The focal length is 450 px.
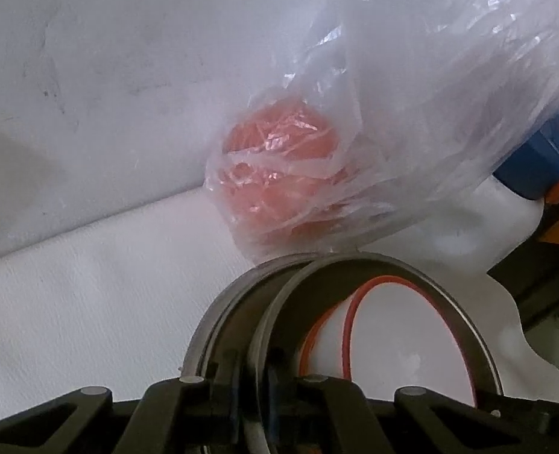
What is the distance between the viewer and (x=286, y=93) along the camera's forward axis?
0.217 meters

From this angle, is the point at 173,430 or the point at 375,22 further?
the point at 375,22

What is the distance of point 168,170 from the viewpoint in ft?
0.742

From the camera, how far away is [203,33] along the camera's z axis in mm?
167

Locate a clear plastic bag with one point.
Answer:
(432, 102)

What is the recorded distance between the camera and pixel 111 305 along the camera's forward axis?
0.190 metres

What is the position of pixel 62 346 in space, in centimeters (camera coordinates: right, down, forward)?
(-9.1, 5.0, 16.8)

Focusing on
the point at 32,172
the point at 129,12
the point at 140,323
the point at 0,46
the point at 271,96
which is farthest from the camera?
the point at 271,96

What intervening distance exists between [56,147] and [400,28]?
0.478 ft

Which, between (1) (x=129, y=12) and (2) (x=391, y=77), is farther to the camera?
(2) (x=391, y=77)

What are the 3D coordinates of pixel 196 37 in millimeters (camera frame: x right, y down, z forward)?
(-32, -76, 167)

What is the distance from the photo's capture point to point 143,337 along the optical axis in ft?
0.616

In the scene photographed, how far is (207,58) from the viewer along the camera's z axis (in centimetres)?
18.1

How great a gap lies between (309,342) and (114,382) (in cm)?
8.5

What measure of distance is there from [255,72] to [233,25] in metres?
0.038

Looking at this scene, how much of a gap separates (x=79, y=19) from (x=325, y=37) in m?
0.117

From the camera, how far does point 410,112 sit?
0.160 meters

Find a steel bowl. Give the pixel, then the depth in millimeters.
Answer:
[450, 313], 191 millimeters

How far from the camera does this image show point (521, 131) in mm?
153
